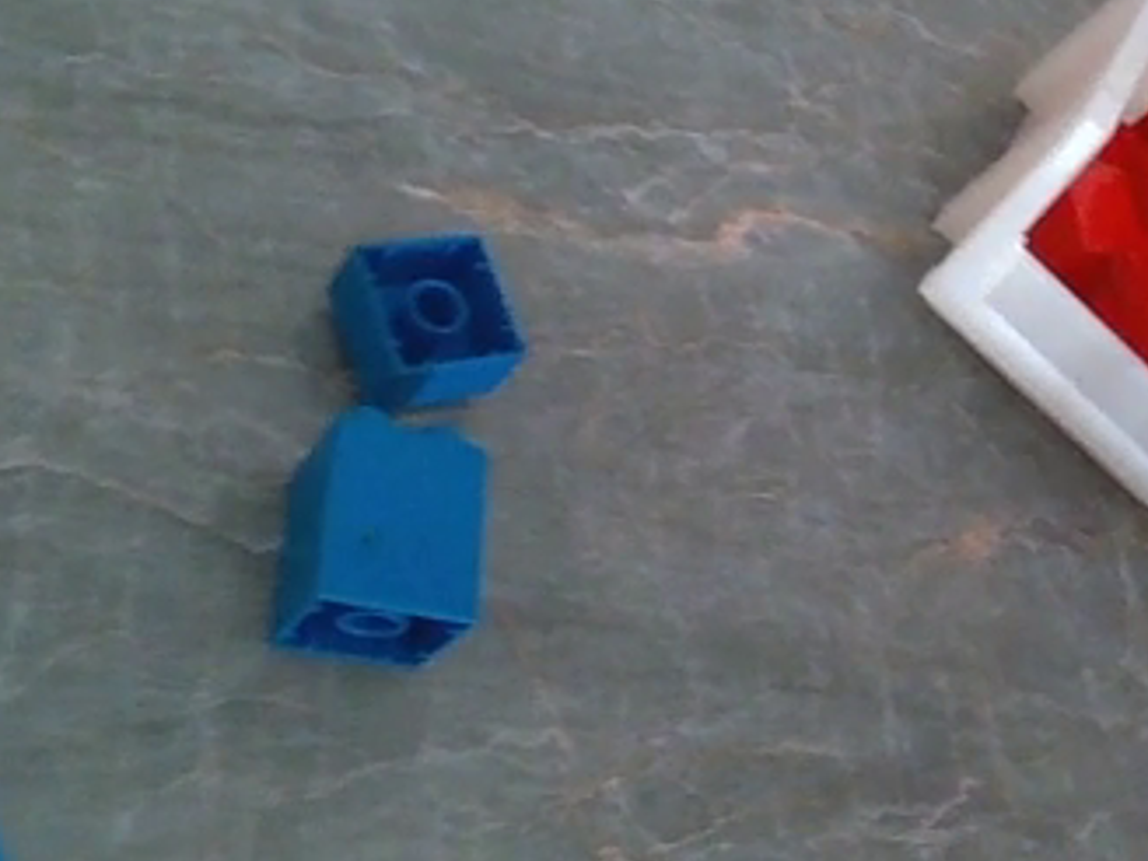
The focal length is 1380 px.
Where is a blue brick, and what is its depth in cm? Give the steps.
Position in the image: (386, 502)
Edge pixels: (370, 658), (399, 425)
Apparent size = √((399 − 370)² + (658 − 425)²) = 235 px
Actual size ≈ 4.9 cm
Depth = focal length × actual size ÷ apparent size = 1380 × 4.9 ÷ 235 = 28.8 cm
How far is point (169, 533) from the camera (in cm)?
27.1
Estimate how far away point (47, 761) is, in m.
0.24
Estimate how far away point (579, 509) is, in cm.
32.7
